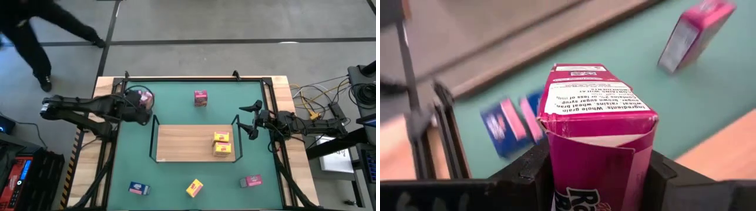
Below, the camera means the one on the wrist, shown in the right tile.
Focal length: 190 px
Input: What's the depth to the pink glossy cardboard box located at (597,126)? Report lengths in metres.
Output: About 0.059 metres.
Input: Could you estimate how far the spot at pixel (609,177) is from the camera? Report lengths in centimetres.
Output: About 6.2 centimetres.
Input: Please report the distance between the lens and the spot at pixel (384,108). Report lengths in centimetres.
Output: About 130.0 centimetres.
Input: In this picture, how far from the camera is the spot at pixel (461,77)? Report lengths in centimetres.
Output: About 134.2 centimetres.
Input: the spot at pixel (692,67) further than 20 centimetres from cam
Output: Yes.
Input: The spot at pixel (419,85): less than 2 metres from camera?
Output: Yes.
